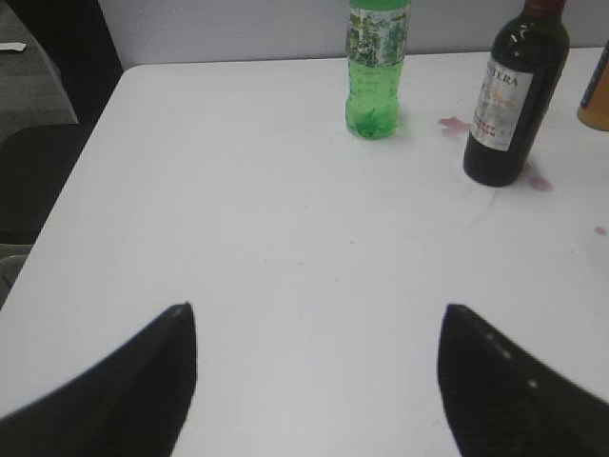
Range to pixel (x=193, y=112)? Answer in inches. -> It's about 25.2 inches away.
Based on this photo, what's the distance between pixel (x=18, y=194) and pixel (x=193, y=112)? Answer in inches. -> Straight line: 19.3 inches.
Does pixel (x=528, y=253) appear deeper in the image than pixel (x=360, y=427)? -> Yep
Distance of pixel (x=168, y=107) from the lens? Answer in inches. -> Around 25.6 inches.
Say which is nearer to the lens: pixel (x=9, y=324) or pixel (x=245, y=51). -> It's pixel (x=9, y=324).
